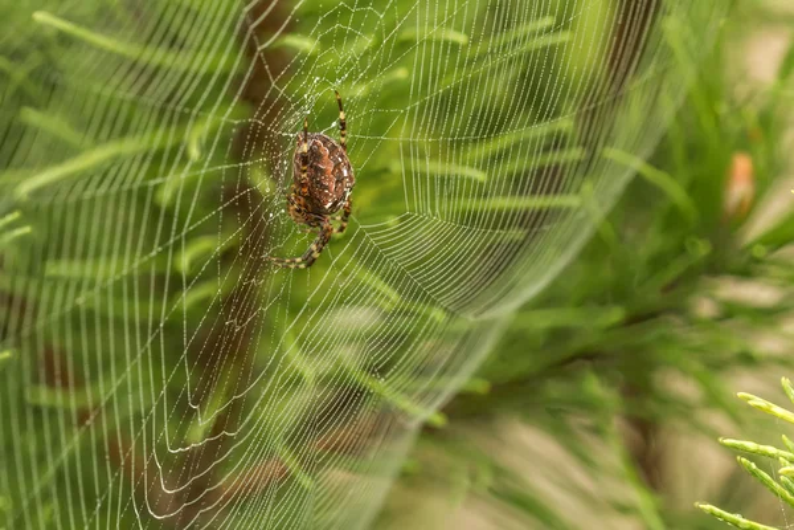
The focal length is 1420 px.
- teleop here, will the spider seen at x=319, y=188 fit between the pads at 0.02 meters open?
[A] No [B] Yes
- B
